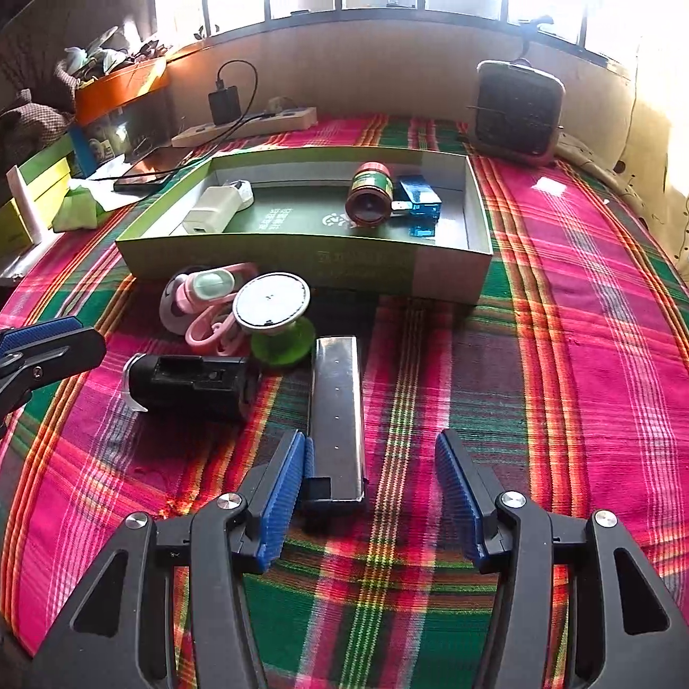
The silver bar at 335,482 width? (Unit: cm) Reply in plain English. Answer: Maybe 2.0 centimeters.
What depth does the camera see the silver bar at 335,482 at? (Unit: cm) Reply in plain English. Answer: It's about 10.9 centimeters away.
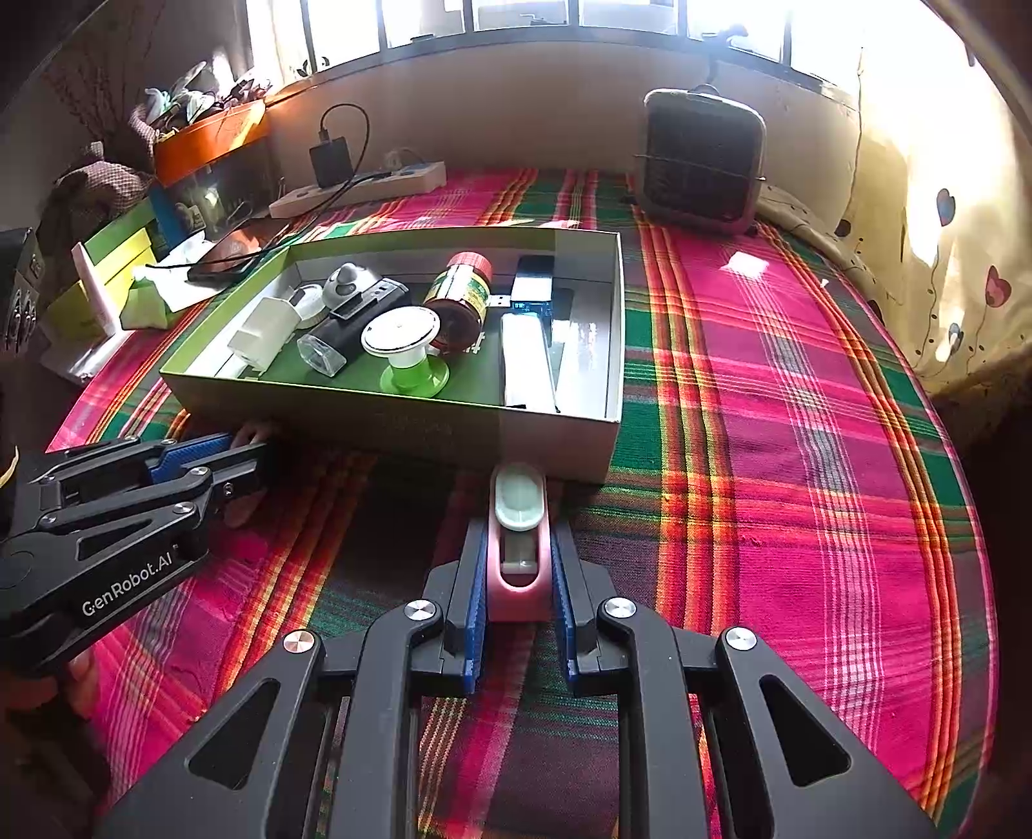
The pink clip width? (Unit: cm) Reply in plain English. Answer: Maybe 1.7 centimeters.
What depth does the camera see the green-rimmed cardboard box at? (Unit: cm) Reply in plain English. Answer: It's about 13.4 centimeters away.
